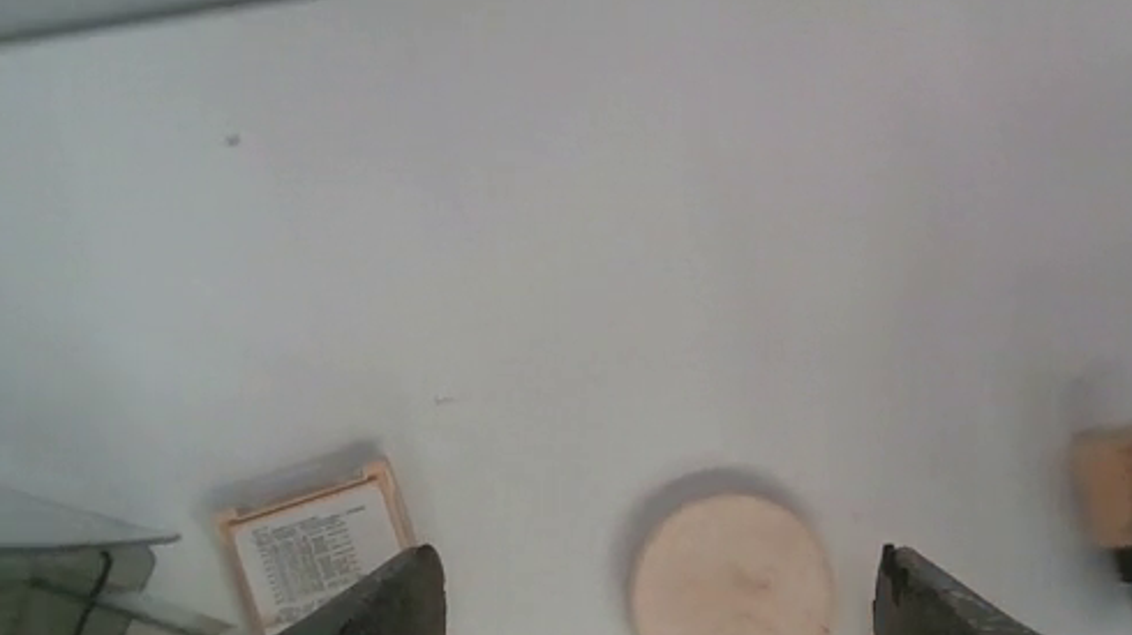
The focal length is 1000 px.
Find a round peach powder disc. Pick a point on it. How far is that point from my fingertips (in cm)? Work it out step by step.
Where the fingertips would meet: pixel (657, 565), depth ~ 14.9 cm
Round peach powder disc: pixel (733, 576), depth ~ 41.6 cm
Ahead = object depth - fingertip depth = 41.6 - 14.9 = 26.7 cm
Right of the fingertips ~ 2.9 cm
Down from the fingertips ~ 3.6 cm
Total distance = sqrt(ahead**2 + right**2 + down**2) = sqrt(26.7**2 + 2.9**2 + 3.6**2) = 27.1 cm
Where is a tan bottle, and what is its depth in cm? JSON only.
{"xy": [1114, 453], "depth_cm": 43.3}
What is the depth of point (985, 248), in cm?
45.0
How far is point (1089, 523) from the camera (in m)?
0.45
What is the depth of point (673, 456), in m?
0.42
